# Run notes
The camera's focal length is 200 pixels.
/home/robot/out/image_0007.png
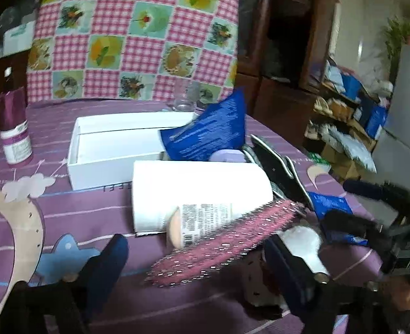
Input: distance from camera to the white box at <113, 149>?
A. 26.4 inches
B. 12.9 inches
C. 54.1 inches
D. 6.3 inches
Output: B. 12.9 inches
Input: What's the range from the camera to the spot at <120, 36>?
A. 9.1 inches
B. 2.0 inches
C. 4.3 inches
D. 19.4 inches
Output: D. 19.4 inches
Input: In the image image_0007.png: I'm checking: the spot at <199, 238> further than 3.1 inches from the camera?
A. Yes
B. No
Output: A. Yes
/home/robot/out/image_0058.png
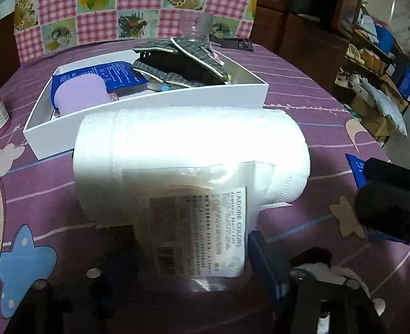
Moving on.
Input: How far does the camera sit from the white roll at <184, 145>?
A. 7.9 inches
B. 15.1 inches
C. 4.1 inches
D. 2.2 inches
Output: C. 4.1 inches
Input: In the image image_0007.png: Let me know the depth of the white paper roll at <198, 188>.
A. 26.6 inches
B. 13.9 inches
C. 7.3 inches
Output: C. 7.3 inches
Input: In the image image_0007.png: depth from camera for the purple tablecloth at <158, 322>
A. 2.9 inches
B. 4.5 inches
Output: B. 4.5 inches
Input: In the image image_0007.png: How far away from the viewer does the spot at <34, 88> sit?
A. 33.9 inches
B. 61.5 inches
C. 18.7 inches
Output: C. 18.7 inches
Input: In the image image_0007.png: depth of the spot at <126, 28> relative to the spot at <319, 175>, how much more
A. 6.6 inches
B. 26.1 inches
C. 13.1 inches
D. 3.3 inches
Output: D. 3.3 inches
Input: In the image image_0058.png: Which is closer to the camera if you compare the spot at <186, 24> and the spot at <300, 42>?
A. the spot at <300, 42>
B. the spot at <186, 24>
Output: B. the spot at <186, 24>
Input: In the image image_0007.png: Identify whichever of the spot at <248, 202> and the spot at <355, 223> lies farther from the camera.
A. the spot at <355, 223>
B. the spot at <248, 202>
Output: B. the spot at <248, 202>
